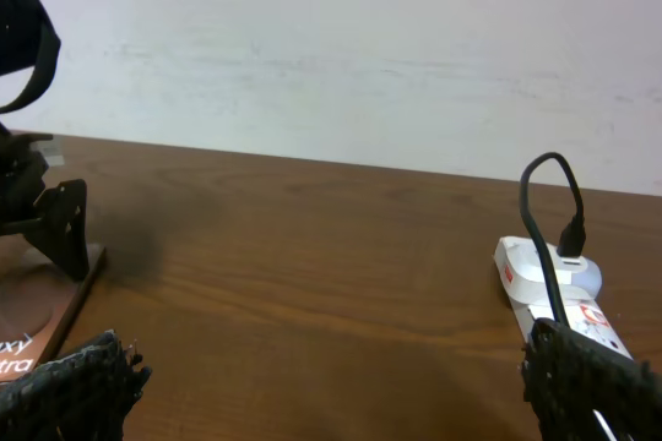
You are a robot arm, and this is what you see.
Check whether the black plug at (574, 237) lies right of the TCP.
yes
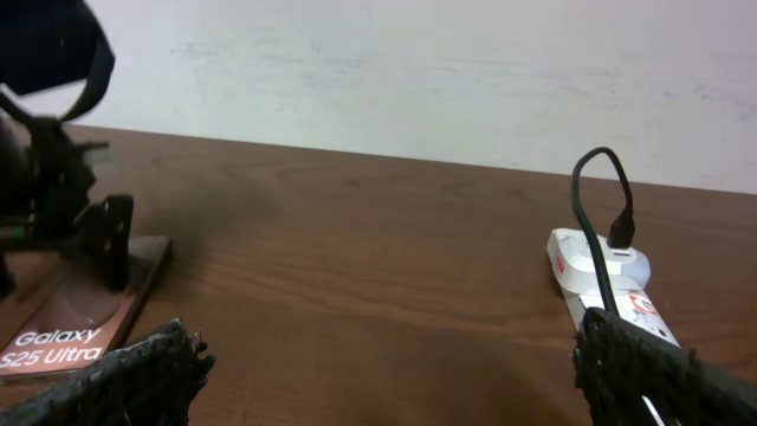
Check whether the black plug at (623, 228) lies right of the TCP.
yes
